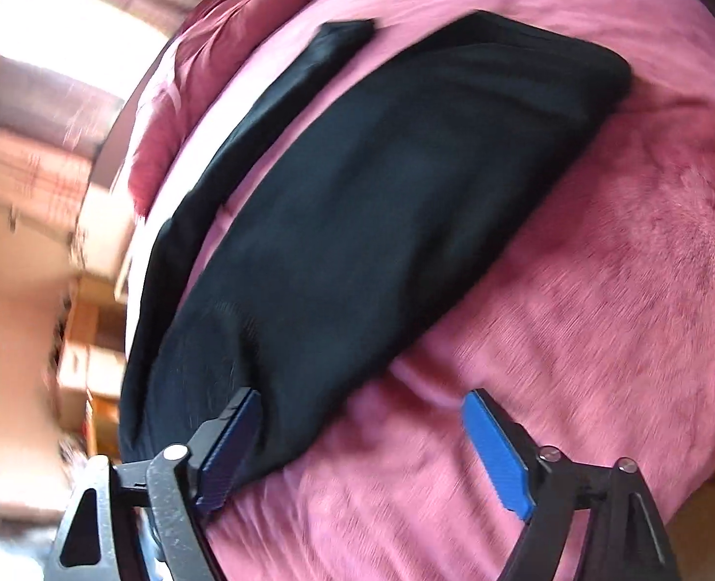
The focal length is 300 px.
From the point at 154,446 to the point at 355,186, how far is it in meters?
0.360

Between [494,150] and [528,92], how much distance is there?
1.74 inches

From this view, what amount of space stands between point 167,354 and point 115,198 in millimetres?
1685

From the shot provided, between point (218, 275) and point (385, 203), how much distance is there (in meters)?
0.147

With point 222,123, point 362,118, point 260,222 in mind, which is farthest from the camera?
point 222,123

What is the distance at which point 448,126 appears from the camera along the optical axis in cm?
12.7

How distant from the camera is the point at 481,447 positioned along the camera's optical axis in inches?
3.14

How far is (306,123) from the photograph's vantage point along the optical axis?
0.751 ft

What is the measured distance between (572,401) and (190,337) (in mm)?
265

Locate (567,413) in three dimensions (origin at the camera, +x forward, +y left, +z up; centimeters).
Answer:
(7.3, -6.7, -3.8)

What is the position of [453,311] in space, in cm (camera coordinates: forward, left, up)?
(11.1, -3.7, -0.8)

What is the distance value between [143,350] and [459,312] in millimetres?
359

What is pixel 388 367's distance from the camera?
4.86 inches

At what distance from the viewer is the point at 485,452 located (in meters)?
0.078

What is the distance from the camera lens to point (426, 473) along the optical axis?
0.098 meters

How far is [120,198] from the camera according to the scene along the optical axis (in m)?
1.288

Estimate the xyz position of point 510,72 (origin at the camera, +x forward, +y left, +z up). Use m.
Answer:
(0.113, -0.080, 0.117)

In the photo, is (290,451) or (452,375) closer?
(452,375)

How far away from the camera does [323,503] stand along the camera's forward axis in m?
0.121

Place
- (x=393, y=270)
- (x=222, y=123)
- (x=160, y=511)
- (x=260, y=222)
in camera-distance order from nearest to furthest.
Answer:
(x=160, y=511), (x=393, y=270), (x=260, y=222), (x=222, y=123)

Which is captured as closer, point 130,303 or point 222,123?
point 222,123

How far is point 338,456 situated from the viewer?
0.410ft

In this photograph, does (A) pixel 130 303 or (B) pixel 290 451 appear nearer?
(B) pixel 290 451
